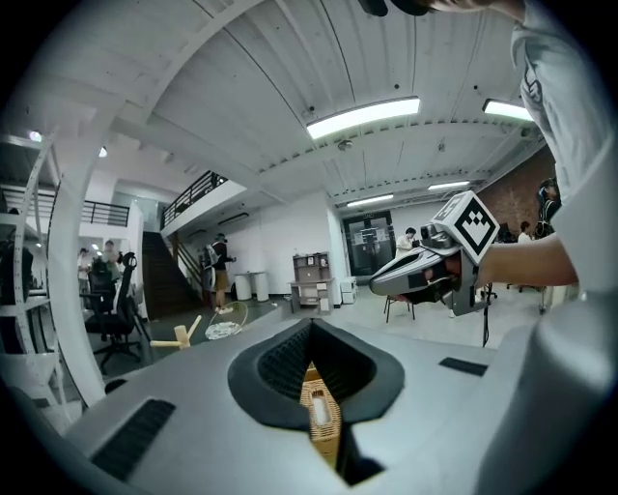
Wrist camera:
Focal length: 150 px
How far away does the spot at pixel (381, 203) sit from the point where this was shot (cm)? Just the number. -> 480.5
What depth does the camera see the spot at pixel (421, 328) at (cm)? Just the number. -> 162.4
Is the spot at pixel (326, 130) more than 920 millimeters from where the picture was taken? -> yes
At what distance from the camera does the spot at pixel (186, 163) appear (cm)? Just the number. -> 504.8
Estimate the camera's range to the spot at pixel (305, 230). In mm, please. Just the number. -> 3520
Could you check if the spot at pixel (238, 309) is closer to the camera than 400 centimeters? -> yes
